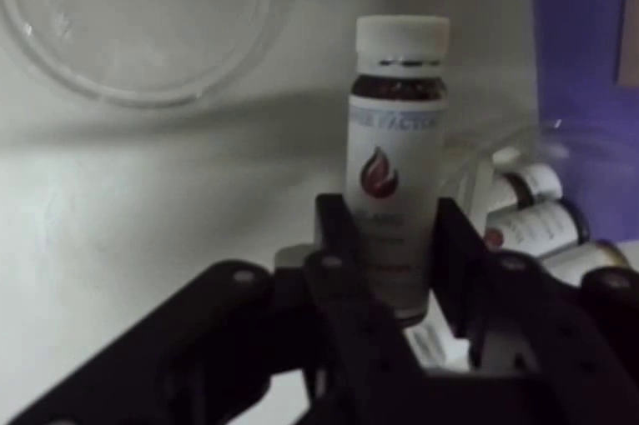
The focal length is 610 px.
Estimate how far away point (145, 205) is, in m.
0.258
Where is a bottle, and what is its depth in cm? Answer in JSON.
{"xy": [403, 42], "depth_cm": 14.7}
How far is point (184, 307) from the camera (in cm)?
11.0
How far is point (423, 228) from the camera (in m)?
0.152
